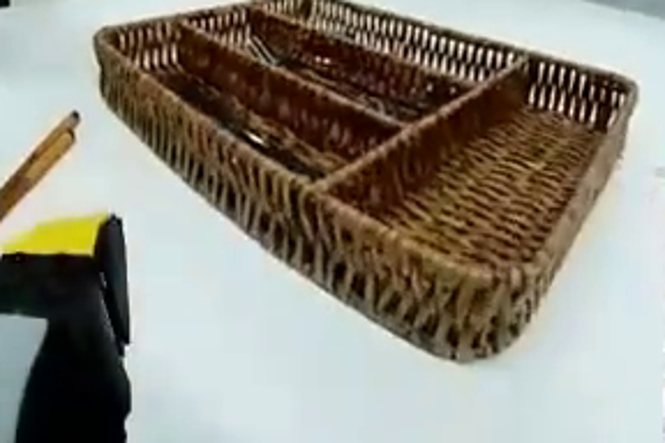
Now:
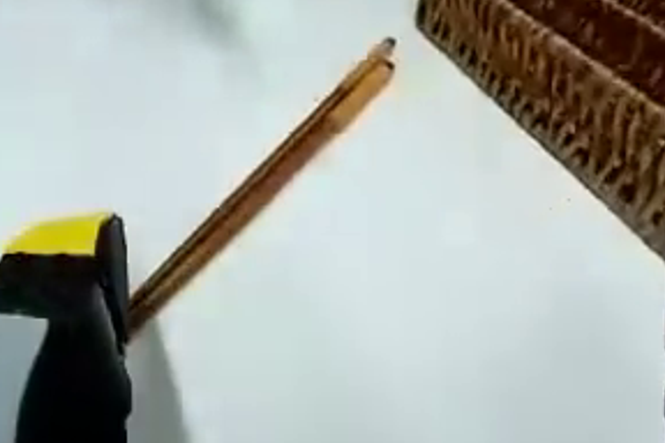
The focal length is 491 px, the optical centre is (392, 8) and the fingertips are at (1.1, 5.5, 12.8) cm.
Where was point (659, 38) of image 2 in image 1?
[276, 76]
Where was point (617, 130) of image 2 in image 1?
[209, 160]
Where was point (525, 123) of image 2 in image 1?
[170, 165]
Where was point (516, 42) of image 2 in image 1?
[146, 101]
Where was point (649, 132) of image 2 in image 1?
[222, 158]
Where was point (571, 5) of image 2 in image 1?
[220, 60]
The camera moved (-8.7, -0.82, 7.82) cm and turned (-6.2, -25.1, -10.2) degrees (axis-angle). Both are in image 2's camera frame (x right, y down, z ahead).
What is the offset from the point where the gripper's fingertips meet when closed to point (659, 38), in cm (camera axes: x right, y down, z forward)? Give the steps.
Match in image 1: (276, 76)
Lens distortion: too large to triangulate
Depth ≈ 24.6 cm
Right of the camera ≈ 15.0 cm
Down from the camera ≈ 1.7 cm
Offset = (right, down, depth) − fingertips = (15.0, 1.7, 24.6) − (1.1, 5.5, 12.8) = (13.9, -3.8, 11.8) cm
Between the fingers? no
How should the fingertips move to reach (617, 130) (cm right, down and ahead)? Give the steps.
Match in image 1: (209, 160)
Lens distortion: too large to triangulate
Depth ≈ 17.9 cm
Right of the camera ≈ 9.1 cm
Down from the camera ≈ 4.9 cm
Offset = (right, down, depth) − fingertips = (9.1, 4.9, 17.9) − (1.1, 5.5, 12.8) = (8.0, -0.6, 5.1) cm
Between the fingers? no
